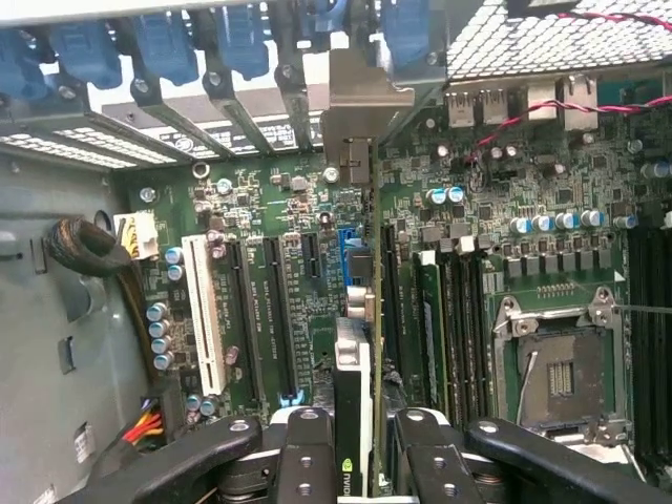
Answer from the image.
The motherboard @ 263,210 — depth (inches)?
8.9

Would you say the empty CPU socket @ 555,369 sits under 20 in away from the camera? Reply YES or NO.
YES.

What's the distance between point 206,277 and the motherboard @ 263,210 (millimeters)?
47

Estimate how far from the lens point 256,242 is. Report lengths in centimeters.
22.8

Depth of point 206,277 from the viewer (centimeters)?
22.1

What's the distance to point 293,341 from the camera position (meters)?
0.233

